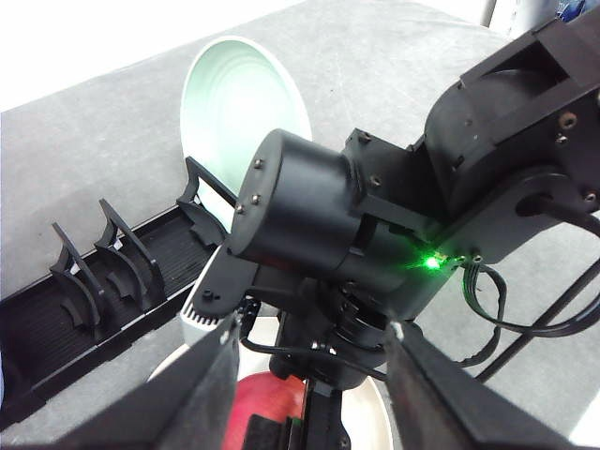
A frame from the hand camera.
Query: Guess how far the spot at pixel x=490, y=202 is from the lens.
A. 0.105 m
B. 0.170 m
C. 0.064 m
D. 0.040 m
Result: B.
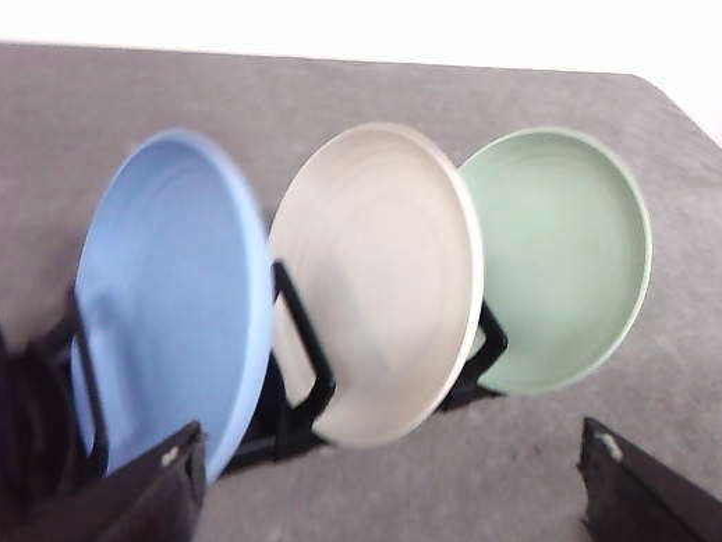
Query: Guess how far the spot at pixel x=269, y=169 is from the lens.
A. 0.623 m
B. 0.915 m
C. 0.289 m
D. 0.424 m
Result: A.
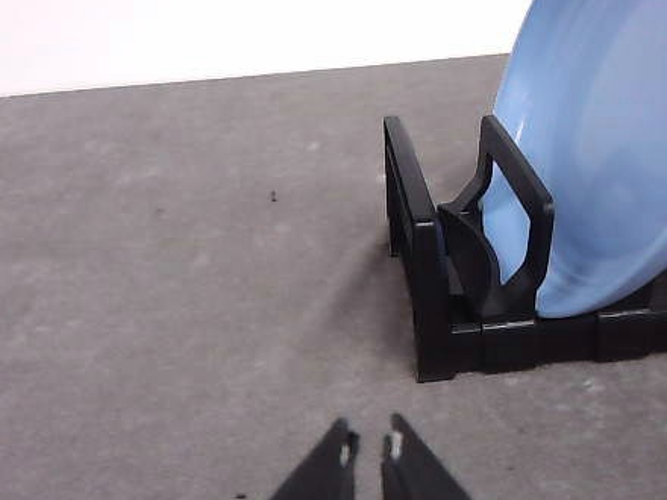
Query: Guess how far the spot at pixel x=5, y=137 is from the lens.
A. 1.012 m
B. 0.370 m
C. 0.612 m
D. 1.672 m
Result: C.
